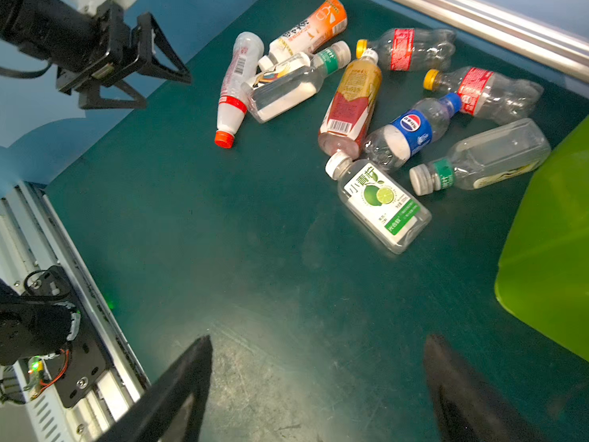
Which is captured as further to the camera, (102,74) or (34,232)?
(34,232)

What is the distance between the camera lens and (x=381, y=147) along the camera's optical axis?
365mm

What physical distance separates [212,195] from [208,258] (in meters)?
0.101

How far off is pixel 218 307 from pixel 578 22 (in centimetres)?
62.3

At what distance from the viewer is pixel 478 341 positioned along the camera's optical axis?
322 mm

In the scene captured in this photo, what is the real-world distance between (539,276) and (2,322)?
55.7 centimetres

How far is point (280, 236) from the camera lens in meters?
0.417

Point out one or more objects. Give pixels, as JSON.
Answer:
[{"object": "green neck band", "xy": [444, 174]}]

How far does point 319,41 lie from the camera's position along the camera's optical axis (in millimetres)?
480

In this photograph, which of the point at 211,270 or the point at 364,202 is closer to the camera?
the point at 364,202

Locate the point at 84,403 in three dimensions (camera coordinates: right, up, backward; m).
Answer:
(-0.281, -0.229, -0.404)

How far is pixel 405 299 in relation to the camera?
0.353 metres

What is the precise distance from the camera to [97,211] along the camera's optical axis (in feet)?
1.666

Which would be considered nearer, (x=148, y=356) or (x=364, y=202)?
(x=364, y=202)

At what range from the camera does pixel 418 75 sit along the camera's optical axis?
450 mm

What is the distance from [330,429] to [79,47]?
1.574ft

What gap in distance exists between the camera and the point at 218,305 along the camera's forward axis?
407 millimetres

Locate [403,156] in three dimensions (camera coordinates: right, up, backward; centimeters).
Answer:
(15.6, 8.8, -36.7)
